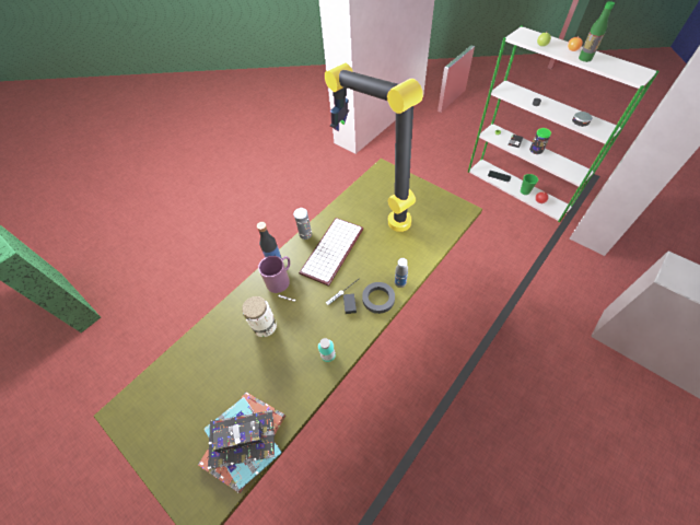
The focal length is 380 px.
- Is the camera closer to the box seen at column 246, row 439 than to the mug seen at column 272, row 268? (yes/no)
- yes
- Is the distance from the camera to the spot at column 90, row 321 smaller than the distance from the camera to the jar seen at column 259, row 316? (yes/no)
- no
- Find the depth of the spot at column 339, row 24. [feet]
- approx. 7.0 feet
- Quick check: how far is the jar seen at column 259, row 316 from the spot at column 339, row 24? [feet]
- approx. 5.8 feet
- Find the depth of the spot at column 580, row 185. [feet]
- approx. 6.9 feet
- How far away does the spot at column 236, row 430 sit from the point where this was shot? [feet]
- approx. 3.4 feet
